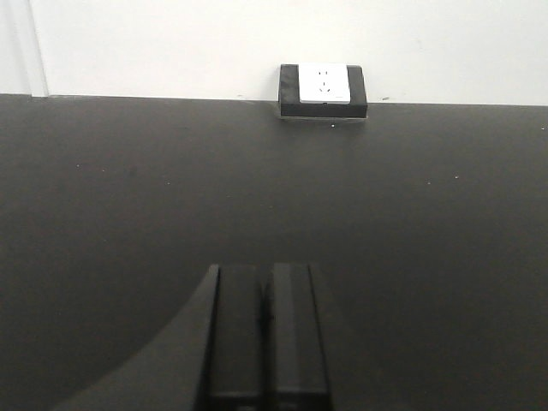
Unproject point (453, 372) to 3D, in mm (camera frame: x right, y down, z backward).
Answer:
(126, 124, -284)

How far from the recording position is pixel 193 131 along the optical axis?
0.644m

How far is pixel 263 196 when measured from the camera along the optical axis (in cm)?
47.9

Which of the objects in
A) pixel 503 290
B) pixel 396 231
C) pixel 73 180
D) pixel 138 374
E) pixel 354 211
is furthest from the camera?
pixel 73 180

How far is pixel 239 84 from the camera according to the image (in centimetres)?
77.7

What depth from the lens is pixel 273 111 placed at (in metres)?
0.733

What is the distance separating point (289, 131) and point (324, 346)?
22.95 inches

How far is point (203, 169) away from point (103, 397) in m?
0.474

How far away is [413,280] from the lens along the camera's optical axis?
0.362 m

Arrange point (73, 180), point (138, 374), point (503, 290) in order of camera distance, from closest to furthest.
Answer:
point (138, 374), point (503, 290), point (73, 180)

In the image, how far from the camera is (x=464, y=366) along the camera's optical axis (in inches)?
11.37

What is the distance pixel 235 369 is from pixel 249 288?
0.083 ft

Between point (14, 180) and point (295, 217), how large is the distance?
1.079 ft

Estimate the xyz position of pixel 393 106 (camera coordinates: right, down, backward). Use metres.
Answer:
(0.235, -0.147, -0.770)

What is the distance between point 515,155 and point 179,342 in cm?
63.4

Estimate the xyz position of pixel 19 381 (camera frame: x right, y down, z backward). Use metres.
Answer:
(-0.155, 0.123, -0.268)

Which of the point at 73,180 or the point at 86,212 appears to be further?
the point at 73,180

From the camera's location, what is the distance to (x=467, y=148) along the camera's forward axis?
61.2 centimetres

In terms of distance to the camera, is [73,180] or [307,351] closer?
[307,351]

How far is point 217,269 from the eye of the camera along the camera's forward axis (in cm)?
11.4

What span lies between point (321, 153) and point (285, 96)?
174mm

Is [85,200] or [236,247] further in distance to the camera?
[85,200]

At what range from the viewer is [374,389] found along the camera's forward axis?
0.072 metres
